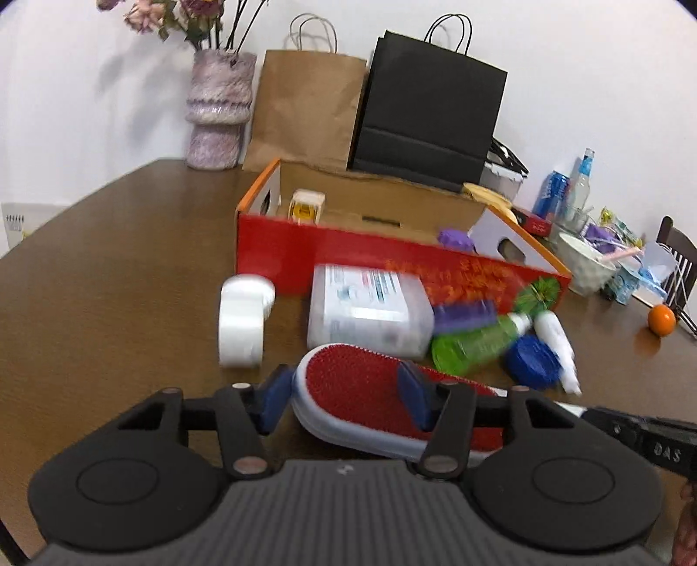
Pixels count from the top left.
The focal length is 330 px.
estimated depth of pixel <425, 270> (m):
0.260
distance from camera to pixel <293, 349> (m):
0.221
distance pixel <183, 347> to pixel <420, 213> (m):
0.382
